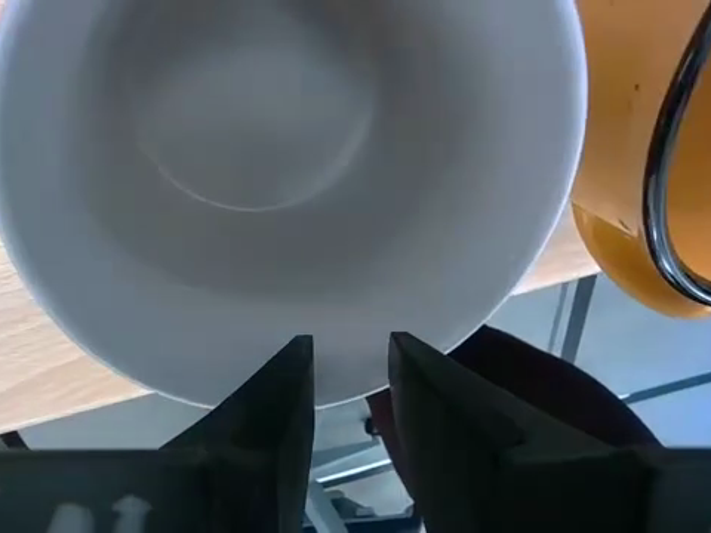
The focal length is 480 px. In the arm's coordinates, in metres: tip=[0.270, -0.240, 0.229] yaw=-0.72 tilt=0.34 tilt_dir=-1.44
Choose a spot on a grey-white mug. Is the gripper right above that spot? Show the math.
Grey-white mug: at (273, 178)
Going straight down, the gripper lands at: (320, 296)
Offset right in the picture ≈ -0.003 m
Offset up in the picture ≈ 0.016 m
Picture right, in the arm's axes = (cos(yaw), sin(yaw)) = (cos(-0.72), sin(-0.72)) = (0.752, -0.659)
Picture up, in the arm's axes = (-sin(yaw), cos(yaw)) = (0.659, 0.752)
Move = offset right × picture right + offset up × picture up = -0.003 × (0.752, -0.659) + 0.016 × (0.659, 0.752) = (0.008, 0.014) m
New position = tip + move = (0.270, -0.240) + (0.008, 0.014) = (0.278, -0.226) m
Distance to move = √(0.008² + 0.014²) = 0.016 m
Lined up (within 0.02 m)? 0.016 < 0.02, so yes
